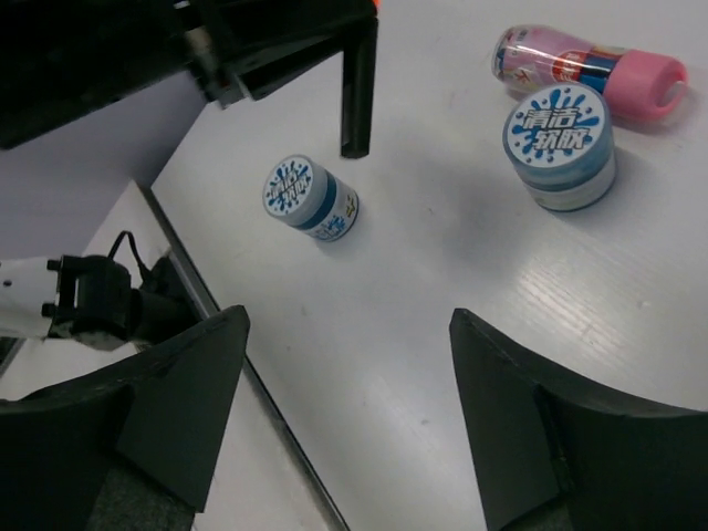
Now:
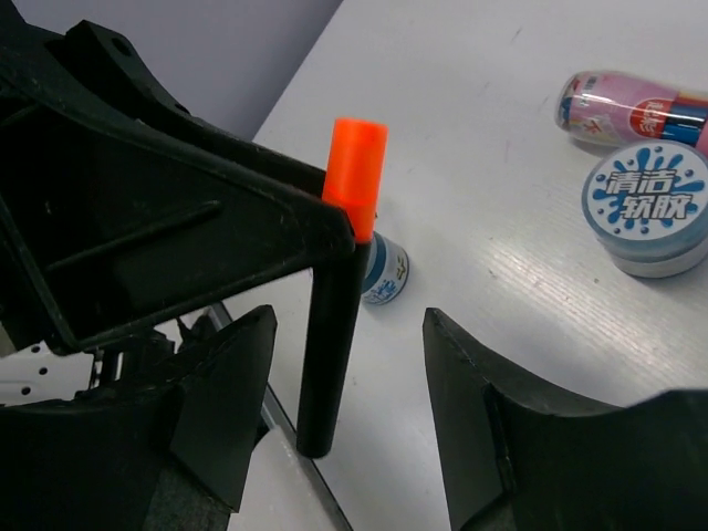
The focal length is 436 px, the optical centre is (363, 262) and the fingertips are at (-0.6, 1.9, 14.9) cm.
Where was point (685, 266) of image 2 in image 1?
[587, 198]
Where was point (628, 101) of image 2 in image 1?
[552, 52]
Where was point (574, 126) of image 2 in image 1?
[507, 75]
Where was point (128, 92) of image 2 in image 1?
out of view
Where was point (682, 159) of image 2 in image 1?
[584, 99]
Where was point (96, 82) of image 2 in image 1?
out of view
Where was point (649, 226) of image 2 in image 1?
[554, 155]
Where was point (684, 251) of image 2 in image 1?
[583, 180]
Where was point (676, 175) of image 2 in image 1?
[578, 112]
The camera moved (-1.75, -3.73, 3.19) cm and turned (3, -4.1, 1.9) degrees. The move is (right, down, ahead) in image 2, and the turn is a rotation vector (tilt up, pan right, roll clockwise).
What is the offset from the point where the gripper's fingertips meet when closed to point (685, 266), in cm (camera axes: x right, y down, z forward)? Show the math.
Match in image 1: (587, 198)
Lens distortion: small
Without the rotation = (587, 198) rotated by (-3, 4.1, -1.9) degrees = (624, 211)
Shift in x = 624 − 685 = -61 px
Pixels from centre = 624 − 363 = 261 px
Depth = (focal length × move right − pixels from centre × move ahead) ÷ shift = (436 × (-1.75) − 261 × 3.19) ÷ (-61) = (-763 − 832.59) ÷ (-61) = -1595.59 ÷ (-61) = 26.2 cm
Right of the camera ≈ 19.6 cm
Down from the camera ≈ 0.2 cm
From the fingertips = (right, down, depth) − fingertips = (19.6, 0.2, 26.2) − (-0.6, 1.9, 14.9) = (20.2, -1.7, 11.3) cm
Between the fingers? no
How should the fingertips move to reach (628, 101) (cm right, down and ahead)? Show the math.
Match in image 1: (552, 52)
Lens distortion: small
Without the rotation = (552, 52) rotated by (-3, 4.1, -1.9) degrees = (578, 66)
Shift in x = 578 − 628 = -50 px
Pixels from centre = 578 − 363 = 215 px
Depth = (focal length × move right − pixels from centre × move ahead) ÷ shift = (436 × (-1.75) − 215 × 3.19) ÷ (-50) = (-763 − 685.85) ÷ (-50) = -1448.85 ÷ (-50) = 29.0 cm
Right of the camera ≈ 17.9 cm
Down from the camera ≈ -10.9 cm
From the fingertips = (right, down, depth) − fingertips = (17.9, -10.9, 29.0) − (-0.6, 1.9, 14.9) = (18.5, -12.8, 14.1) cm
Between the fingers? no
